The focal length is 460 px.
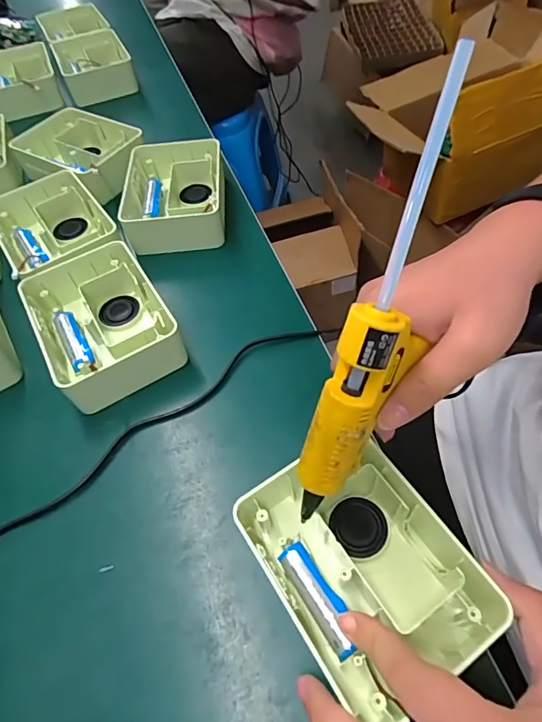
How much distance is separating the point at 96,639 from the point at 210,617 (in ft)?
0.24

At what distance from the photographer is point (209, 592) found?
1.035 ft

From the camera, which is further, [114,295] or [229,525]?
[114,295]

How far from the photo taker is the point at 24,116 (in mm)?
702

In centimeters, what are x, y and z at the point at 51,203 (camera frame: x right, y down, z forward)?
(-24.9, -18.1, 52.1)

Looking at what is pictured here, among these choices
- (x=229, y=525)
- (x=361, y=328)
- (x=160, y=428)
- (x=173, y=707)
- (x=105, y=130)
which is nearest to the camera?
(x=361, y=328)

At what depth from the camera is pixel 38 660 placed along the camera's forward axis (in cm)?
30.4

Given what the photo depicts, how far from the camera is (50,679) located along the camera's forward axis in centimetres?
29.9

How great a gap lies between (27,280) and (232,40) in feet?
3.12

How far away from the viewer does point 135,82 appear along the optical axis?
2.330 feet

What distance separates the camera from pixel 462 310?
25.8 centimetres

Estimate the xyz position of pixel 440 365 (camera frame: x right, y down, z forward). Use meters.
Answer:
(0.095, 0.002, 0.257)

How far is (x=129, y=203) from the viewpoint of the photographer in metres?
0.52

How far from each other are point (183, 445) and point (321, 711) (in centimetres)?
19.8

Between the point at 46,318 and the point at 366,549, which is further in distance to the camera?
the point at 46,318

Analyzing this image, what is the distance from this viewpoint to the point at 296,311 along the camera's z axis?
0.44 metres

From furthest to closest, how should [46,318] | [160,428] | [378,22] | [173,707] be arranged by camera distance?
[378,22]
[46,318]
[160,428]
[173,707]

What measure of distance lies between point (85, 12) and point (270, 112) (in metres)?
0.59

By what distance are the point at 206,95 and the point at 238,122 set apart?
0.11m

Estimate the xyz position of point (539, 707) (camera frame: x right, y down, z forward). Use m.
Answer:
(0.127, 0.163, 0.225)

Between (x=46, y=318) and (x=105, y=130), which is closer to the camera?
(x=46, y=318)

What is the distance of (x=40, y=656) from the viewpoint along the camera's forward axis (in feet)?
1.00

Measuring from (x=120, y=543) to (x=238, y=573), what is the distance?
3.44 inches
